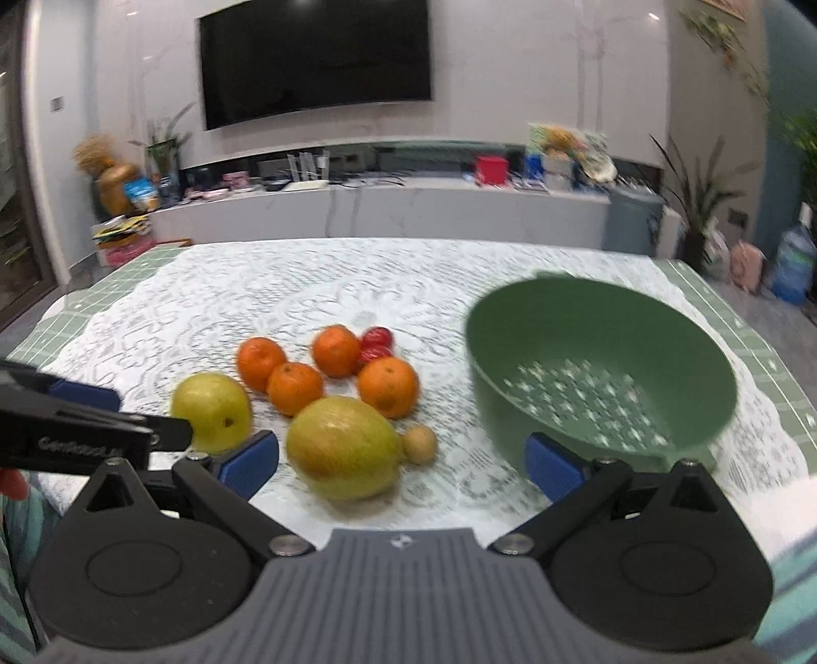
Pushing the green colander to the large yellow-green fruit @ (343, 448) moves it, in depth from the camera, closer
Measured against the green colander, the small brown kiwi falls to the left in the image.
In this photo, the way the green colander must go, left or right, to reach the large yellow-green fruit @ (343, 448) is left.
